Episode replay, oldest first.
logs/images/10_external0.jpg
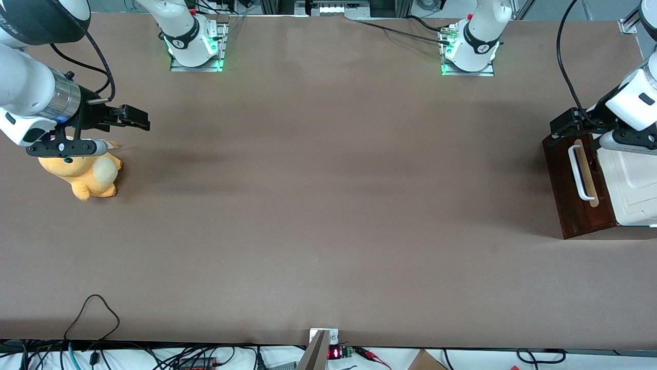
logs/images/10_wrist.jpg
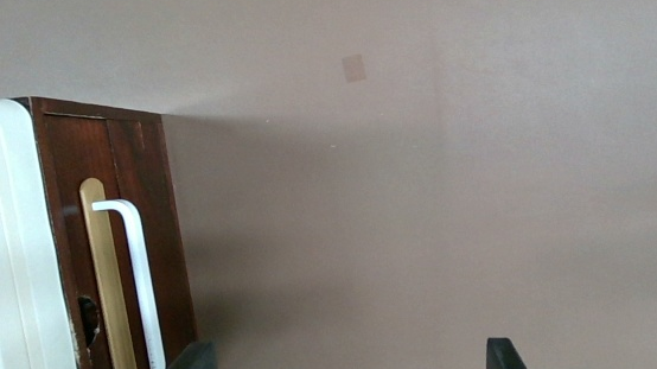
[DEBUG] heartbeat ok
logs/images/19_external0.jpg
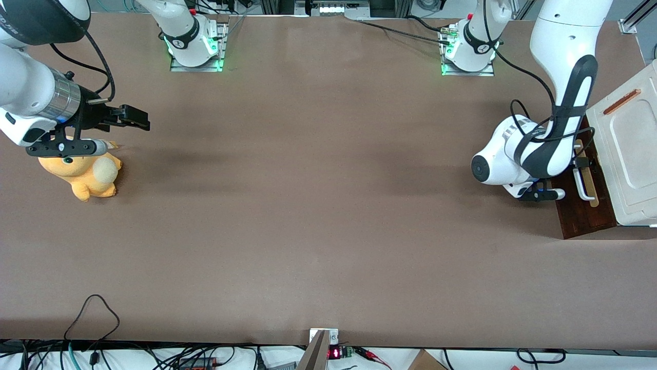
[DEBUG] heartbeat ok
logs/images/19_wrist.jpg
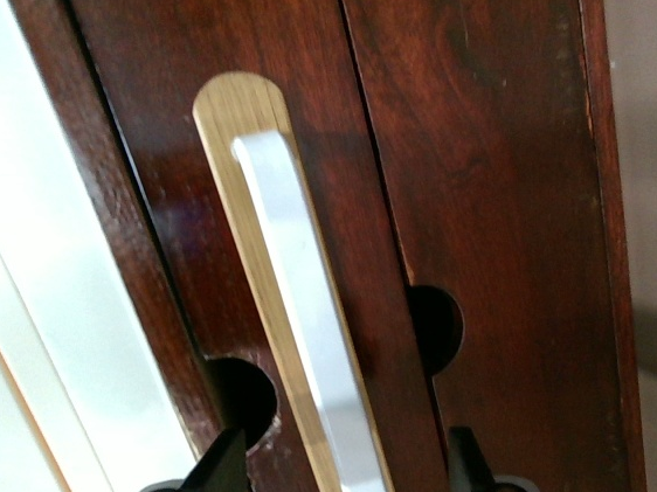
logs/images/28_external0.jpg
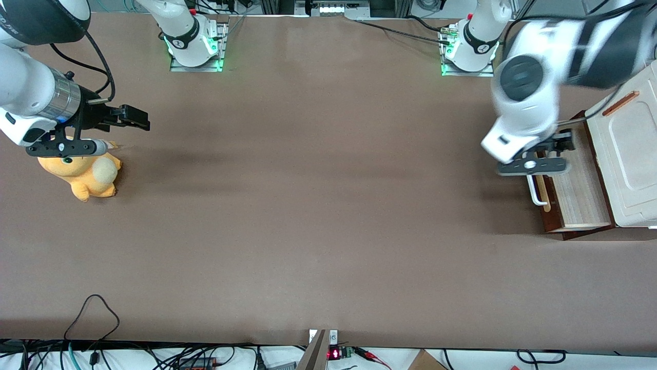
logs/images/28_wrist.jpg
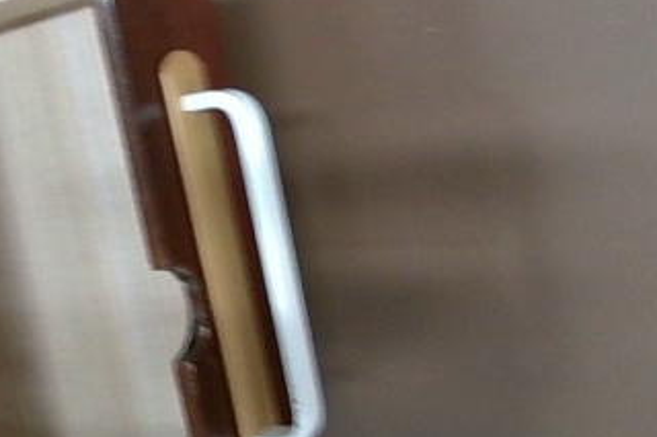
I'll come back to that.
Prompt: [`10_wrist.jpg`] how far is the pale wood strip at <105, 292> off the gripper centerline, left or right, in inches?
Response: left by 8.7 in

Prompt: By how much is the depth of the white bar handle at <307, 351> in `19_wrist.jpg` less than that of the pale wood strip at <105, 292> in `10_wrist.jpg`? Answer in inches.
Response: 9.7 in

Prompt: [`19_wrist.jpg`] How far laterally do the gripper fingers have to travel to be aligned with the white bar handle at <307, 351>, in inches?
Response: left by 0.3 in

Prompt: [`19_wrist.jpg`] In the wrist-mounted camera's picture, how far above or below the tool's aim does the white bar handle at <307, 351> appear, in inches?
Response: up by 1.3 in

